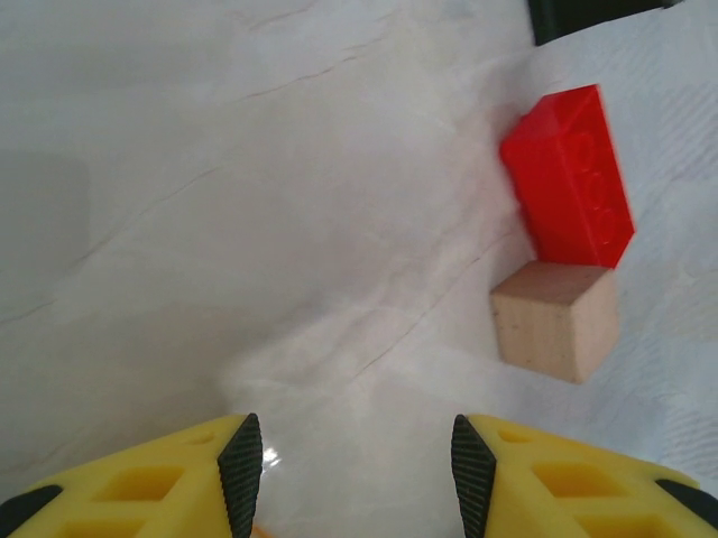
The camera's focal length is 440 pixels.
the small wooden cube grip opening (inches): 1.7
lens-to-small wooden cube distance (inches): 5.5
